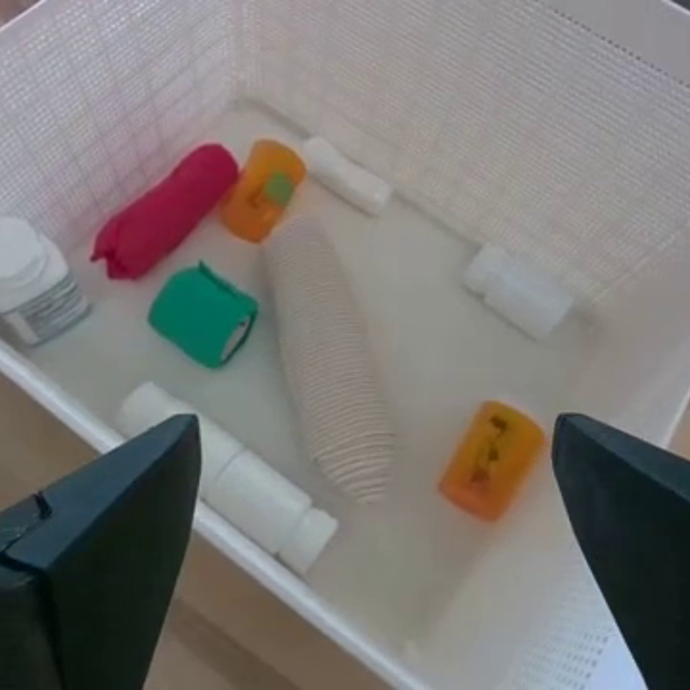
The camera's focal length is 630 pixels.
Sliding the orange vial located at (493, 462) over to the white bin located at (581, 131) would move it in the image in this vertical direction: up.
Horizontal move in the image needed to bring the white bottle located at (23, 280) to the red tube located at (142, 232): right.
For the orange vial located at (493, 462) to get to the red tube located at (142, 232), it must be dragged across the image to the left.
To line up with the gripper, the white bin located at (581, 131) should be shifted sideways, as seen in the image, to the left.
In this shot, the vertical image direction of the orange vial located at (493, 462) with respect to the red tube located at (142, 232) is down.
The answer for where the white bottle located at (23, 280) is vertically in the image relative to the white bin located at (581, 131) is down.
